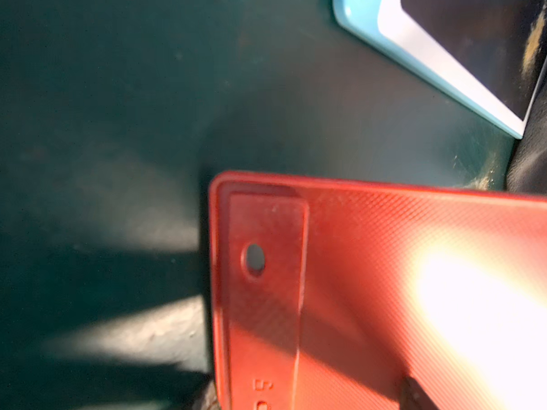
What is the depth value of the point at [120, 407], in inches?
3.0 inches.
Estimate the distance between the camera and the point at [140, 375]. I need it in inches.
3.1 inches.
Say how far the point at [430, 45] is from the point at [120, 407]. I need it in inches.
5.5 inches.
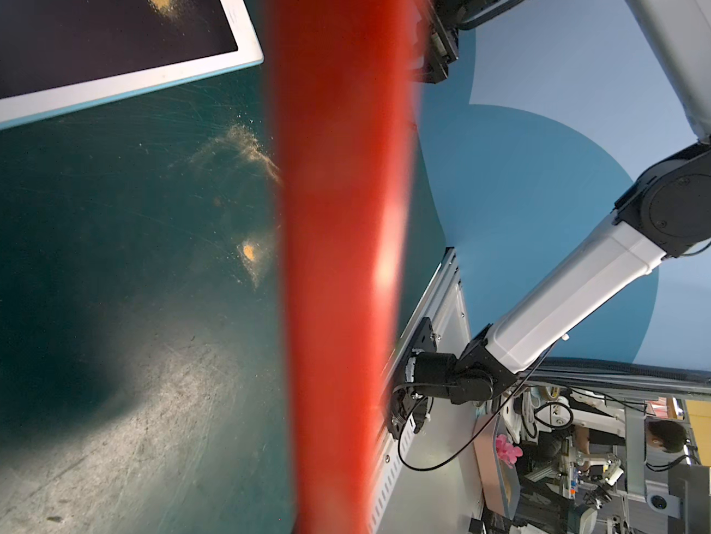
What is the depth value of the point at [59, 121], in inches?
7.4 inches.
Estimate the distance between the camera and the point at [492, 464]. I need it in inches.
30.9 inches.
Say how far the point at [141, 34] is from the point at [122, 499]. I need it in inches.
10.7 inches.
